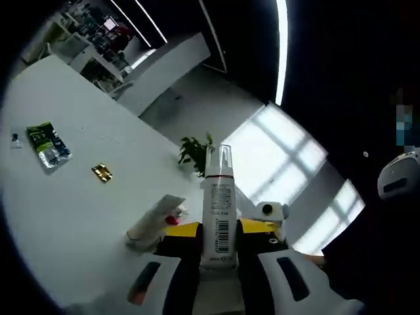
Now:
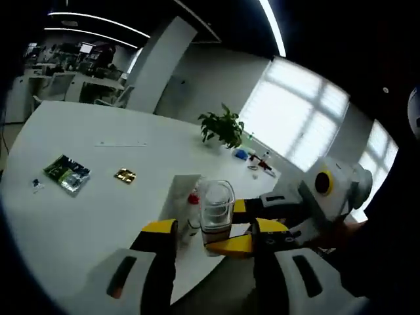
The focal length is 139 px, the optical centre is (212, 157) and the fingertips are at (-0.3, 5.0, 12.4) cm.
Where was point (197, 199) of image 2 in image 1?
[175, 220]
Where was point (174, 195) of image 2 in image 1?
[157, 212]
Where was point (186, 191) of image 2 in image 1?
[168, 211]
